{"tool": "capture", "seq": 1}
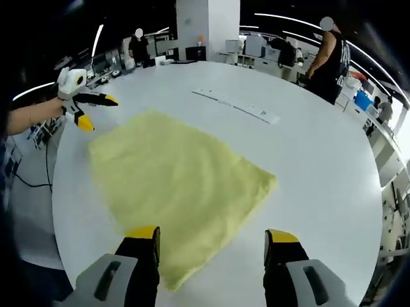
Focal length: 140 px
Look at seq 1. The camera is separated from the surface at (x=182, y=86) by 18.7 in.
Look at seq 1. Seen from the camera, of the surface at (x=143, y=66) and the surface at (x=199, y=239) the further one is the surface at (x=143, y=66).
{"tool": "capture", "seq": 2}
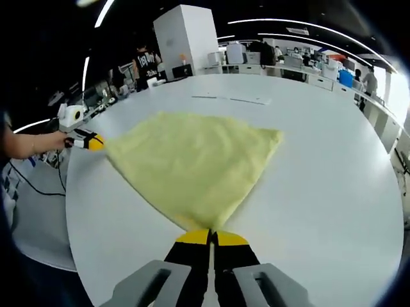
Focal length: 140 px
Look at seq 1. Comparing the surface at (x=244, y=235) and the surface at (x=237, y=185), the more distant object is the surface at (x=237, y=185).
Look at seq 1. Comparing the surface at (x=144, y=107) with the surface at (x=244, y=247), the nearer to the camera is the surface at (x=244, y=247).
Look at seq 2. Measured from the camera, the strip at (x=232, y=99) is 15.7 in away.
